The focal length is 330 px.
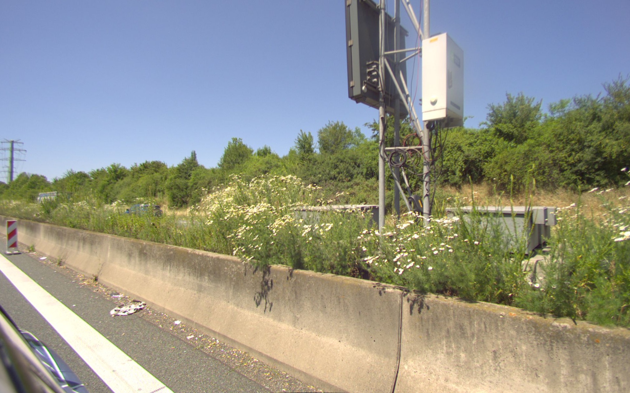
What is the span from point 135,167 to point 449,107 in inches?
3180

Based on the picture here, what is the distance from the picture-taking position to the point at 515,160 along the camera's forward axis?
22522 millimetres

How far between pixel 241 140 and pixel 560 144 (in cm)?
5543

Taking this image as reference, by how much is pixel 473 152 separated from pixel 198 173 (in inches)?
1595

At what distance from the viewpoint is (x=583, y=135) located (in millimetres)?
20808

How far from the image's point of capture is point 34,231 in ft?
35.2

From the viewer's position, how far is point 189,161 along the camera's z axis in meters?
56.9

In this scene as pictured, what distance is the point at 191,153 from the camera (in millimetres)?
59801

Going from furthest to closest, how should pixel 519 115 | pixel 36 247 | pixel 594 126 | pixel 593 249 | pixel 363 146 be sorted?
1. pixel 363 146
2. pixel 519 115
3. pixel 594 126
4. pixel 36 247
5. pixel 593 249

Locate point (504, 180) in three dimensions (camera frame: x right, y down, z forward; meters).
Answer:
(1.30, -0.09, 2.19)

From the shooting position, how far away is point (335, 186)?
31.8 m

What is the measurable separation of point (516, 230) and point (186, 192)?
5209 cm

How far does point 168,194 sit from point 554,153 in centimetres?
4697

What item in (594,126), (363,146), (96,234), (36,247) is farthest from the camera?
(363,146)

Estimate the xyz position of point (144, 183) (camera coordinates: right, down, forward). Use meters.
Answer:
(-30.14, -2.13, 59.70)

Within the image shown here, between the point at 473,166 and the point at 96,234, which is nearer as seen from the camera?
the point at 96,234

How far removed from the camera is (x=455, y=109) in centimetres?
301

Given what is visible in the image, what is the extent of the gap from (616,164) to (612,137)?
1.73 metres

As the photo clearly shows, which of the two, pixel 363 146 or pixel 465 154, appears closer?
pixel 465 154

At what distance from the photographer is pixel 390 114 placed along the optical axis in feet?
11.4

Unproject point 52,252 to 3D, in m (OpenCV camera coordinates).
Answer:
(-6.69, 1.46, 8.50)

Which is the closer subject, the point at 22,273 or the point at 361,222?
the point at 361,222

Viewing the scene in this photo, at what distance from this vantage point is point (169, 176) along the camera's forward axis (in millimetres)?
59698
